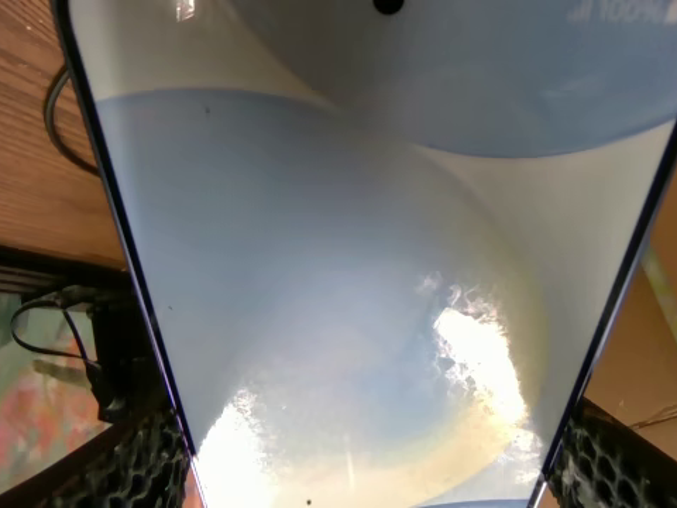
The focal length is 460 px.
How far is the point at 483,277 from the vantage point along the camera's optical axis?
71 millimetres

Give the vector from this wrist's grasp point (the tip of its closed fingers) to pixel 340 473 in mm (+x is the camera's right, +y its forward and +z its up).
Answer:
(-7, 2, -12)

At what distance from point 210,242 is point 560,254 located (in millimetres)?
53

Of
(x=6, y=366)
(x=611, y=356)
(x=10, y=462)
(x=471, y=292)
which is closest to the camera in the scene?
(x=471, y=292)

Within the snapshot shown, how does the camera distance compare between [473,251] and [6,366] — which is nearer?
[473,251]

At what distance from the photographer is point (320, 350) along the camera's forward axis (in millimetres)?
80

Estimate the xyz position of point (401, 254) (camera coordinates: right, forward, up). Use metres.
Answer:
(0.010, 0.070, 0.000)

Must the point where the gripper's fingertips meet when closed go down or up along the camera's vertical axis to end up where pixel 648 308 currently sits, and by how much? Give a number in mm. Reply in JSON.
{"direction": "down", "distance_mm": 81}

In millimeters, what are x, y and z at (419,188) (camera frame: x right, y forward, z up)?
(12, 65, 9)

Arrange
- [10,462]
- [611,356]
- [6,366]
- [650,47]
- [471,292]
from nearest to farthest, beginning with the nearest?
1. [650,47]
2. [471,292]
3. [611,356]
4. [10,462]
5. [6,366]

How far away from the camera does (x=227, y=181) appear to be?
6.6 cm

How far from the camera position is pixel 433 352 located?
79 mm

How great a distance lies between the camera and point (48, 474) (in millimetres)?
64

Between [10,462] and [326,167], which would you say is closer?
[326,167]

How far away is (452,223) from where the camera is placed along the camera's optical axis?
0.067 meters

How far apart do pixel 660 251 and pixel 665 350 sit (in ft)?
0.695

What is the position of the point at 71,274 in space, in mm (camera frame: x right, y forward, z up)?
(-270, 489, -21)

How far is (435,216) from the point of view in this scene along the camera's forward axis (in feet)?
0.218

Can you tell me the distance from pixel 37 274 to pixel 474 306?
491mm

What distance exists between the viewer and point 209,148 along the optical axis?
6.4 centimetres

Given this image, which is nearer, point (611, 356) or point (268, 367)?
point (268, 367)

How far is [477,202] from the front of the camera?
0.212ft

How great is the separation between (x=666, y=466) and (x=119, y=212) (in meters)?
0.087

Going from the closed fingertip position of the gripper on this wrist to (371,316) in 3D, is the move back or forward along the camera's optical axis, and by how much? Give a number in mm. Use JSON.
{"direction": "back", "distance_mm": 19}

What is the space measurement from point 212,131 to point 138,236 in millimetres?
20

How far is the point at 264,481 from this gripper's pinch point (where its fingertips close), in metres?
0.028
